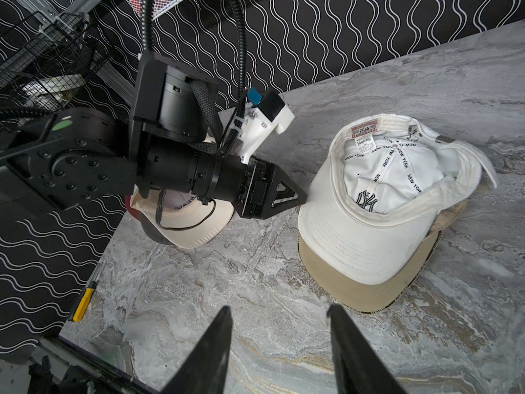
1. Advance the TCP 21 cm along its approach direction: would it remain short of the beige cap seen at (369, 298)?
no
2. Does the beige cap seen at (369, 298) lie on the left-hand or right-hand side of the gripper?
right
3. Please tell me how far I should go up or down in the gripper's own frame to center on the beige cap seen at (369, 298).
down by 16.0 cm
